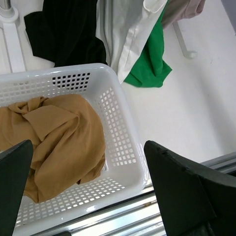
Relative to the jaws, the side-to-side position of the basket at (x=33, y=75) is 10.8cm left.
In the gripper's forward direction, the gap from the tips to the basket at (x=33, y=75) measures 20.6cm.
